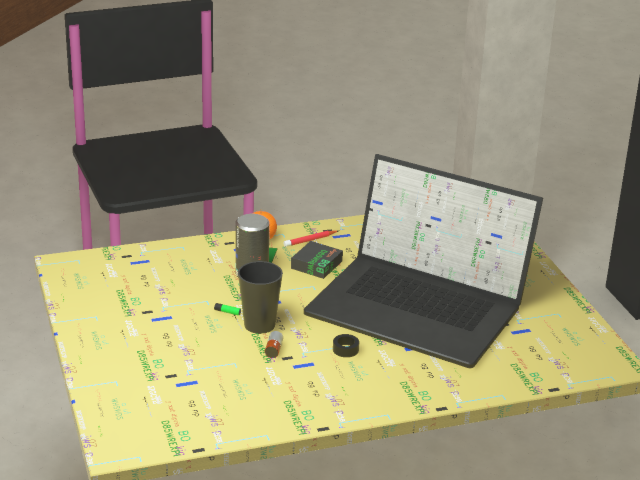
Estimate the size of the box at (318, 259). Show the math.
True size ~ 8.4 cm
Endpoints: (296, 253), (337, 265)
Apparent size = sqrt((337 - 296)**2 + (265 - 253)**2) = 43 px
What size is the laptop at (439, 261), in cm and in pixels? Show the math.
True size ~ 34.8 cm
Endpoints: (361, 236), (523, 288)
Apparent size = sqrt((523 - 361)**2 + (288 - 236)**2) = 170 px
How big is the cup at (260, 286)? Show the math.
True size ~ 13.3 cm
Endpoints: (260, 261), (260, 333)
Apparent size = 333 - 261 = 72 px
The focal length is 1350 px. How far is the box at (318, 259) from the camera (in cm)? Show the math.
Depth = focal length * true size / apparent size = 1350 * 8.4 / 43 = 263.7 cm
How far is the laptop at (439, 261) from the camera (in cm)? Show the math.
Depth = focal length * true size / apparent size = 1350 * 34.8 / 170 = 276.4 cm
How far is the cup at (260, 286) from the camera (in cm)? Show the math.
Depth = focal length * true size / apparent size = 1350 * 13.3 / 72 = 249.4 cm
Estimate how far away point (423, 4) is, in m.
6.32
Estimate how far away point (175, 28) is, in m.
3.82
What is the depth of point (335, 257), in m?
2.68
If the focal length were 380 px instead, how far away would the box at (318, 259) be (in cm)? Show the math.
Depth = focal length * true size / apparent size = 380 * 8.4 / 43 = 74.2 cm
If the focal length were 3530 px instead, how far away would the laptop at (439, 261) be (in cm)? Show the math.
Depth = focal length * true size / apparent size = 3530 * 34.8 / 170 = 722.6 cm
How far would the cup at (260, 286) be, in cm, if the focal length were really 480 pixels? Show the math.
Depth = focal length * true size / apparent size = 480 * 13.3 / 72 = 88.7 cm
